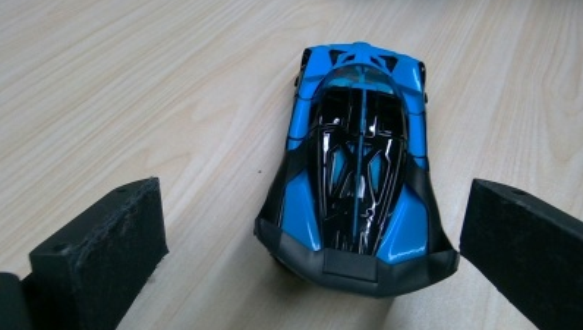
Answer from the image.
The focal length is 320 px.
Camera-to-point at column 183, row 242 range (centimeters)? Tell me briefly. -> Maybe 14.1 centimeters.
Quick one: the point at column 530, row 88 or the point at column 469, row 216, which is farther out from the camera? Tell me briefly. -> The point at column 530, row 88 sits farther back.
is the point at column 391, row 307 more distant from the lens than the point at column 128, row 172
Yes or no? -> no
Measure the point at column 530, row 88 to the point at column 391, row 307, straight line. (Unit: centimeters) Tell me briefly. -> About 16.3 centimeters apart.
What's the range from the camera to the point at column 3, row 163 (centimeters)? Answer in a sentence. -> The camera is 16.4 centimeters from the point at column 3, row 163.
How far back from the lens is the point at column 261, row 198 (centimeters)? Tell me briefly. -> That's 15.3 centimeters.
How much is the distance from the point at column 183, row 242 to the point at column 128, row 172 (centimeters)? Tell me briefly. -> roughly 5.2 centimeters
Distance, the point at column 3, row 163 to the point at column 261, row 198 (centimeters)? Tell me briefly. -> About 14.0 centimeters.
